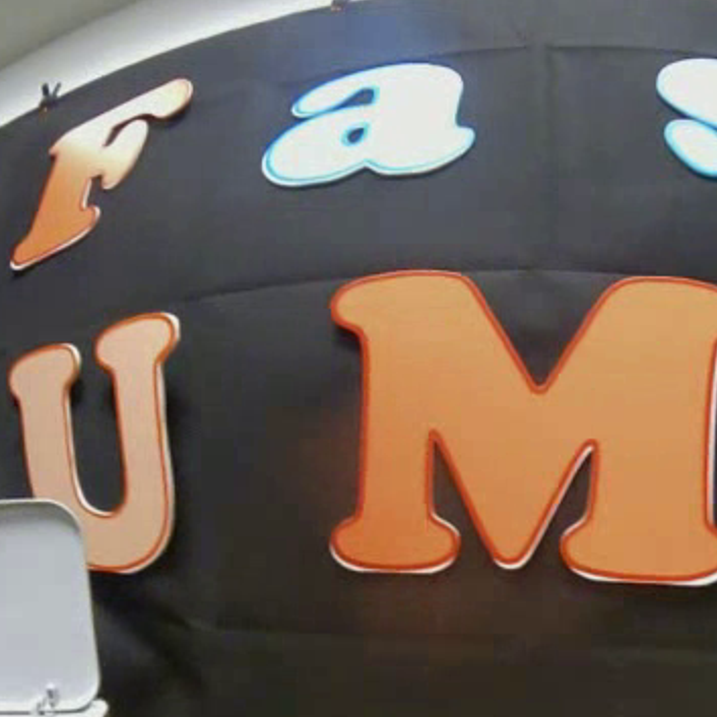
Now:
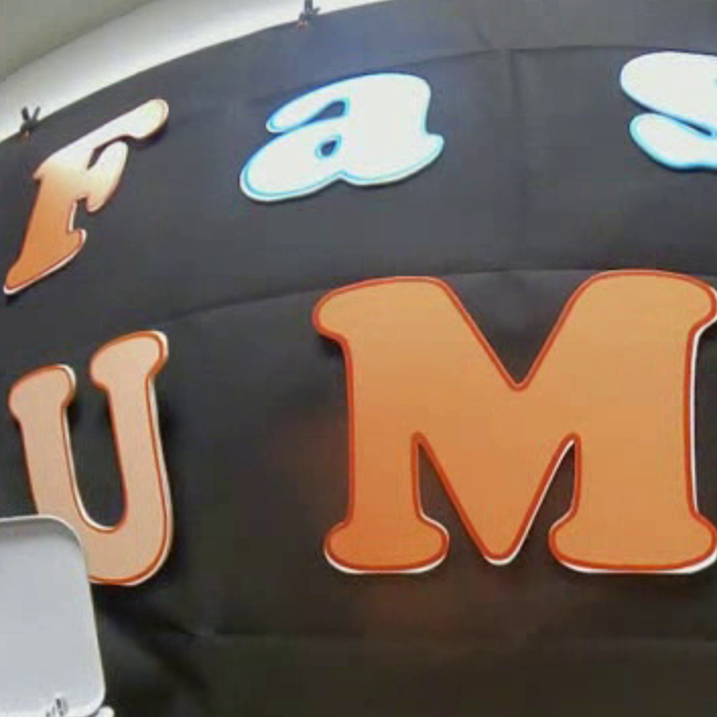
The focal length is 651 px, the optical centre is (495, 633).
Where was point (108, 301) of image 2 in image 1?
[118, 281]
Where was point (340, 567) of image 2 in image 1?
[346, 564]
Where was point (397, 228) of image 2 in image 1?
[421, 220]
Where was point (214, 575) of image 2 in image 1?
[214, 567]
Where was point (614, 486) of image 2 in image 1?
[630, 494]
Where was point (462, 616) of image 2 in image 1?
[468, 619]
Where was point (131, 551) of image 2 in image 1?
[129, 538]
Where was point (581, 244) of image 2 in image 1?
[610, 247]
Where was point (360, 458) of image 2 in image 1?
[373, 453]
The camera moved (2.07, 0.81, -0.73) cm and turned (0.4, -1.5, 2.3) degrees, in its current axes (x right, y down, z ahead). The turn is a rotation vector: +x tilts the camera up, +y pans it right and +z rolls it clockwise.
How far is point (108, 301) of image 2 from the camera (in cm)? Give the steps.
In image 1: (118, 281)
Lens distortion: too large to triangulate
Estimated depth ≈ 56.2 cm
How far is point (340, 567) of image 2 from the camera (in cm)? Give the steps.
In image 1: (346, 564)
Lens distortion: too large to triangulate
Estimated depth ≈ 61.5 cm
